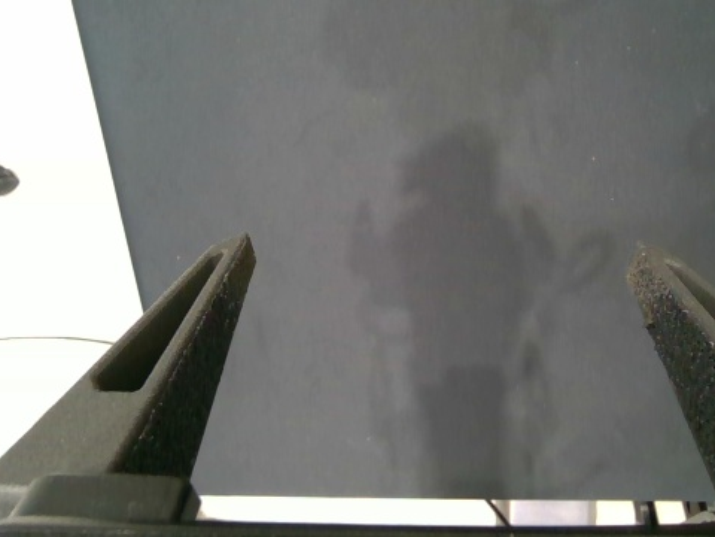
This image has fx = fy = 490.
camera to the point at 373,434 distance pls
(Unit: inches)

Close to 14.3 inches.

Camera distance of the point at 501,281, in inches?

Somewhere near 12.5 inches.

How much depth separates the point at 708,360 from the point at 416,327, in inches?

10.0 inches, approximately.

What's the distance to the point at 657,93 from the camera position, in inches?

It's about 10.7 inches away.

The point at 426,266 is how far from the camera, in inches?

It's roughly 12.8 inches from the lens.

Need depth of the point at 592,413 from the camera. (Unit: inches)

Depth: 12.9 inches.

